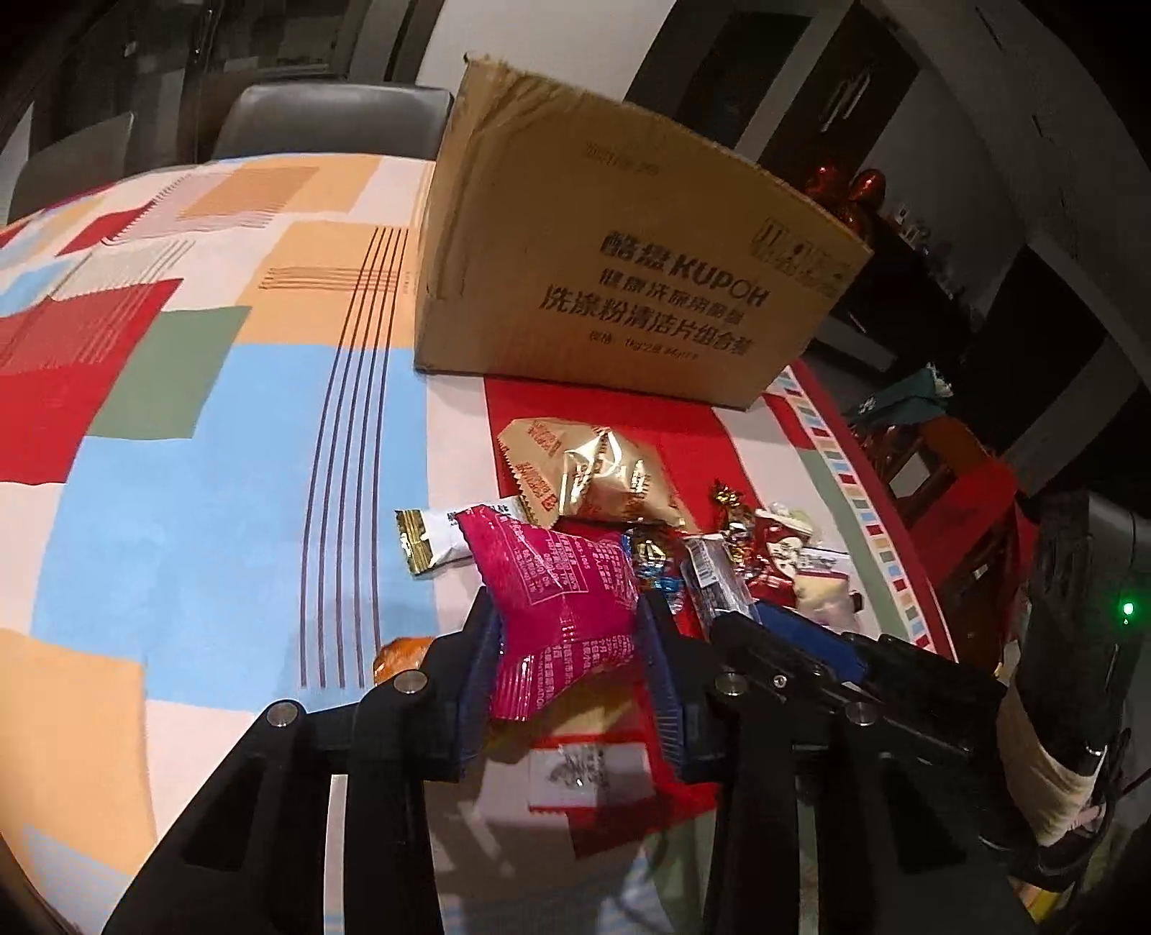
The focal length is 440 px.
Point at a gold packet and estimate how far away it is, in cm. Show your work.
Position in the image: (573, 469)
Edges: (596, 520), (598, 427)
Span in pixels = √((598 − 596)² + (520 − 427)²) = 93 px
Physical span ≈ 3.8 cm
Distance = focal length × physical span / span in pixels = 440 × 3.8 / 93 = 18.0 cm
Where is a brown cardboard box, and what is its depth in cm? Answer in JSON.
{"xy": [601, 244], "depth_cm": 16.9}
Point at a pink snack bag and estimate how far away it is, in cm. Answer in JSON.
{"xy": [565, 595], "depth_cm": 11.7}
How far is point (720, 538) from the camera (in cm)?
19.3
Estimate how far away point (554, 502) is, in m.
0.17
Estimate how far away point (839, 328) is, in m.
2.40
